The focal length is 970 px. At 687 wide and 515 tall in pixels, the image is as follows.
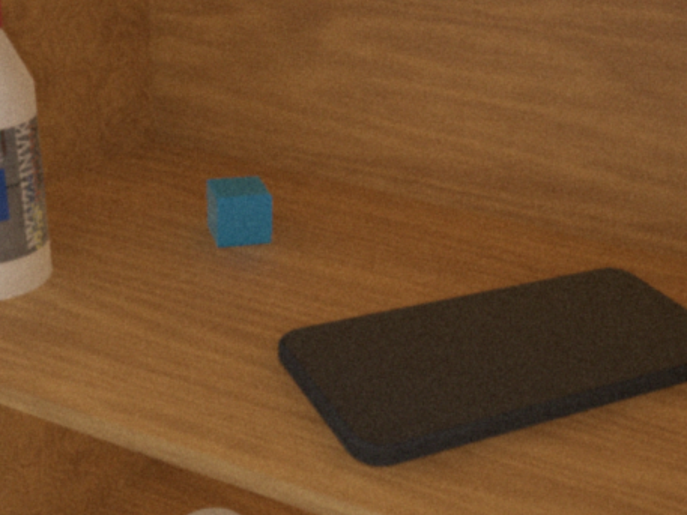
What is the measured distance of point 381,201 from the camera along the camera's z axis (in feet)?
1.574

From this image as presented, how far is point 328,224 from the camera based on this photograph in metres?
0.452

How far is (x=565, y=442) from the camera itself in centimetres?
30.6

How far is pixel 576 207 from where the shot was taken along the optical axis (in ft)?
1.469

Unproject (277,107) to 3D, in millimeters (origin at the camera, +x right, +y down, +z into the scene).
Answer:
(-34, -77, 502)

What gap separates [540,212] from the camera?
0.457m

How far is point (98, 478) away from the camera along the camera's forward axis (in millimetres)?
574

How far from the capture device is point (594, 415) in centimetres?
32.0

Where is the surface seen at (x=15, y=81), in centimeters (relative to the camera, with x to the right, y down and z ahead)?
(-11.5, -6.2, 35.3)

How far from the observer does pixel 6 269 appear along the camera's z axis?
37.2 cm

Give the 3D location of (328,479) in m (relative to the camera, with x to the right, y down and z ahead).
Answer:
(-0.004, 0.065, 0.286)

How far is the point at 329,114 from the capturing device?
1.605 ft
